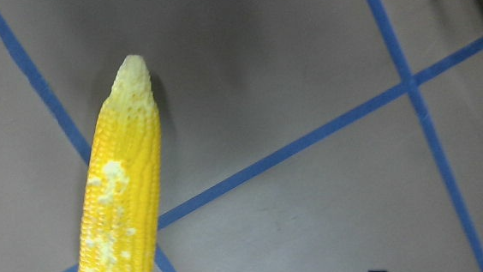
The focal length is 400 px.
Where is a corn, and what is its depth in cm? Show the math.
Pixel: (124, 199)
Edges: (86, 181), (160, 188)
Span in the image = sqrt((160 - 86)**2 + (188 - 181)**2) = 74 px
Actual span ~ 4.9 cm
Distance = focal length * actual span / span in the image = 400 * 4.9 / 74 = 26.5 cm
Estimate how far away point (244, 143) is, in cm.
30.7
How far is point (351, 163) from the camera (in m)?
0.322
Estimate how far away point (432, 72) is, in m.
0.313
